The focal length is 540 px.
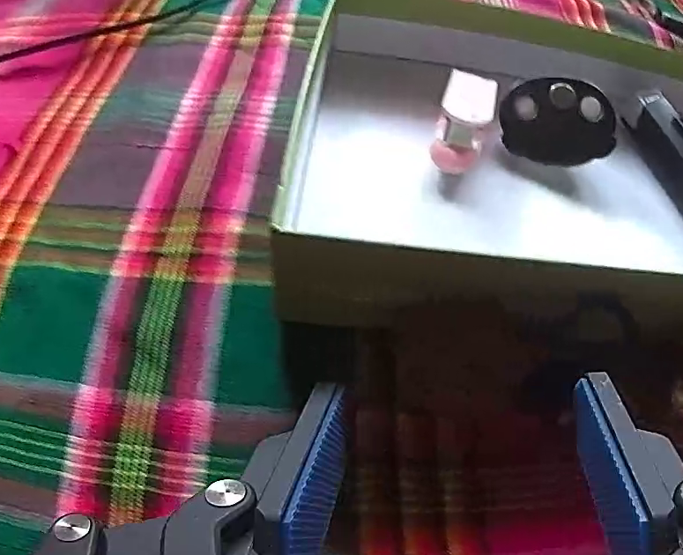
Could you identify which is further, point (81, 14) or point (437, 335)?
point (81, 14)

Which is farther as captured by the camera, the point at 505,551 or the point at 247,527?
the point at 505,551

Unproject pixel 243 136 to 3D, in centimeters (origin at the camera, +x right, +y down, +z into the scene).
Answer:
(-3.8, -5.2, 19.7)

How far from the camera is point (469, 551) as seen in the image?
0.378ft

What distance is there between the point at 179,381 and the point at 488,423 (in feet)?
0.27

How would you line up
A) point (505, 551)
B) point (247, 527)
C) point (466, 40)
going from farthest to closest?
point (466, 40)
point (505, 551)
point (247, 527)

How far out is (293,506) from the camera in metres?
0.08

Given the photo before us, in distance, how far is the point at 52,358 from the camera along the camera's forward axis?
0.14m

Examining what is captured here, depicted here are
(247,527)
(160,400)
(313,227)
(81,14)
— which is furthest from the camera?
(81,14)

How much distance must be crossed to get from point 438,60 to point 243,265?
0.14 m

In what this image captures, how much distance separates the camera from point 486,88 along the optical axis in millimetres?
186

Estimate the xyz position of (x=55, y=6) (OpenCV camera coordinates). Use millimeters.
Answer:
(-175, -148, 256)

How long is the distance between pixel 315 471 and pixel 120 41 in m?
0.23

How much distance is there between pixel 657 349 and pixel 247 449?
0.411ft

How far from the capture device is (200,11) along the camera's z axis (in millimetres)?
254

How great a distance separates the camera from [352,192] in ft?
0.59

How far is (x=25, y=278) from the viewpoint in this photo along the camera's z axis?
0.15 meters

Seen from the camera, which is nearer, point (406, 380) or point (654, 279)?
point (654, 279)

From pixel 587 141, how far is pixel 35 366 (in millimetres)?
204

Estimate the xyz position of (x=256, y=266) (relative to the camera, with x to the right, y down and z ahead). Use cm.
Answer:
(-2.6, -0.3, 16.2)

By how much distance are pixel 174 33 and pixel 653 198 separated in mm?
233

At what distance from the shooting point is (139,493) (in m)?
0.12

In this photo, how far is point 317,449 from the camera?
0.10 metres
